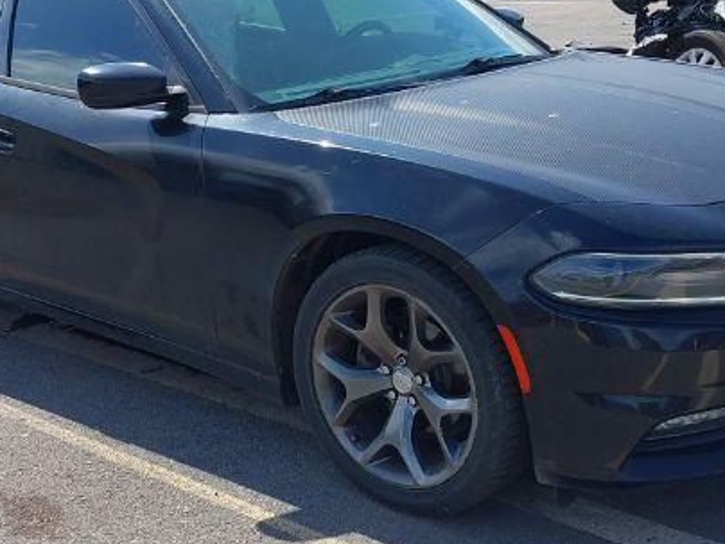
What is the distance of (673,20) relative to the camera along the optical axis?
9.92 metres

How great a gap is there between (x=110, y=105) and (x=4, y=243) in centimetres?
113

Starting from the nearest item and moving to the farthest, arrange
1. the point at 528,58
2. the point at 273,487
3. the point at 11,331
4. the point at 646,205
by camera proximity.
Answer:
the point at 646,205, the point at 273,487, the point at 528,58, the point at 11,331

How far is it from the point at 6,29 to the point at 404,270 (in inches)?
85.8

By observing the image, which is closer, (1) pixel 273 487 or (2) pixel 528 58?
(1) pixel 273 487

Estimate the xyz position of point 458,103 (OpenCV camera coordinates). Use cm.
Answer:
(30, -52, 403)

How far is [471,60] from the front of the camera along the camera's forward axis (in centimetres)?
463

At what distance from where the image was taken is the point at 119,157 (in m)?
4.29

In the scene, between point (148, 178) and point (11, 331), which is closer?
point (148, 178)

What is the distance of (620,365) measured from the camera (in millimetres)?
3279

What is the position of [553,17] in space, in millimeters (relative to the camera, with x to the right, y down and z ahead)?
(2723, -3634, 18646)

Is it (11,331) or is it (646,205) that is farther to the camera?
(11,331)

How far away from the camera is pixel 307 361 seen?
12.7ft

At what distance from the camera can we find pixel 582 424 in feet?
11.0

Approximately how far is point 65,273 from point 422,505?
65.9 inches

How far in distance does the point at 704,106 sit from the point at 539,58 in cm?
90

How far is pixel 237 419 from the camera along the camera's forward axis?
4558 mm

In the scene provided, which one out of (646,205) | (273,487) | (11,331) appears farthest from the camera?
(11,331)

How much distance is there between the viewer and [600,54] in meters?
4.93

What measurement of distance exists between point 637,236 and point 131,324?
1905 millimetres

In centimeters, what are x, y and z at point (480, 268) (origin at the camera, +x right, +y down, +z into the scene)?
(30, -1, 340)

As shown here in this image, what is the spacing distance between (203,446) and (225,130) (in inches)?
42.3

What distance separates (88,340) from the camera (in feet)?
17.9
